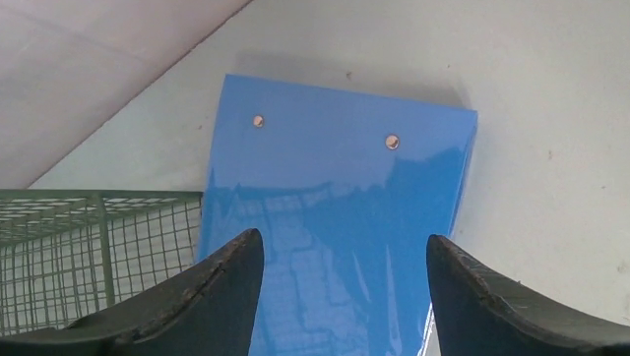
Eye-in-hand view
What's the additional depth of the spot at pixel (328,288) compared with the spot at pixel (607,112)?
Answer: Roughly 53 mm
What's the additional depth of the spot at pixel (25,157) compared with the spot at pixel (277,92)?
Answer: Roughly 108 mm
What's the additional depth of the spot at pixel (496,218) compared with the spot at pixel (463,351)?
Answer: Roughly 116 mm
Give an estimate of the distance between the spot at pixel (328,288) and the spot at pixel (607,112).
Answer: Roughly 173 mm
